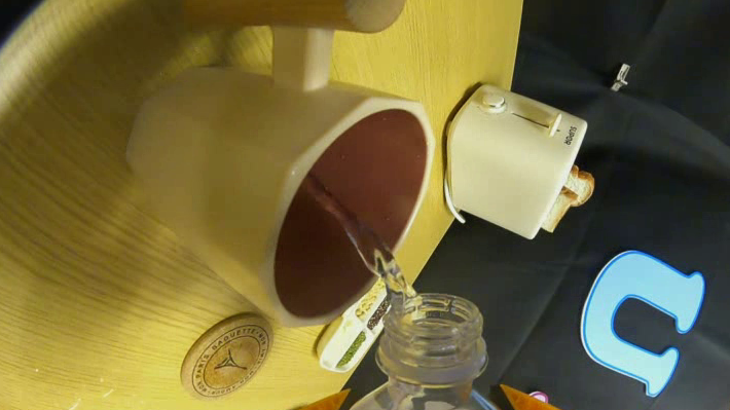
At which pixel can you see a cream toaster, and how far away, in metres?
(516, 159), 0.352 metres

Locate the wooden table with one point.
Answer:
(73, 276)

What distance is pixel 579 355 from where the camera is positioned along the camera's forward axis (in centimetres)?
47.4

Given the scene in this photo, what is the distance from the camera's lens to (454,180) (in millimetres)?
466

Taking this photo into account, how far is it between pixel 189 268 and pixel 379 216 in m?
0.106

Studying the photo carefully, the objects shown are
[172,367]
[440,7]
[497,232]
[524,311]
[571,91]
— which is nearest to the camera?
[172,367]

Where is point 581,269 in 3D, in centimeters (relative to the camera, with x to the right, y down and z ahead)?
(42.7, 13.9, 55.8)

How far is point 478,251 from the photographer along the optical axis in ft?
2.069

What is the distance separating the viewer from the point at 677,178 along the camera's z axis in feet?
1.996

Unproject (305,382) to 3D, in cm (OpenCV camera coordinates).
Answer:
(-8.1, 23.7, 34.7)

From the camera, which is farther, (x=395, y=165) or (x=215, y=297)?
(x=215, y=297)

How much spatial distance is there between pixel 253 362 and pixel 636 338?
2.228 ft

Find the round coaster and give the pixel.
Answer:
[227, 357]

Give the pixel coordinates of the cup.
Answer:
(279,176)

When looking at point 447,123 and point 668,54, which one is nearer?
point 447,123

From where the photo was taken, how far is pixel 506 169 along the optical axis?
0.370m

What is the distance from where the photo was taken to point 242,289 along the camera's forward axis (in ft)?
0.223

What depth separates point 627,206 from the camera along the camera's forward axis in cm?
60.6

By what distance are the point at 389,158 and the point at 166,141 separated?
6.9cm

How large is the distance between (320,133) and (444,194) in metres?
0.491

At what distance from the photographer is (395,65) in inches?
10.19
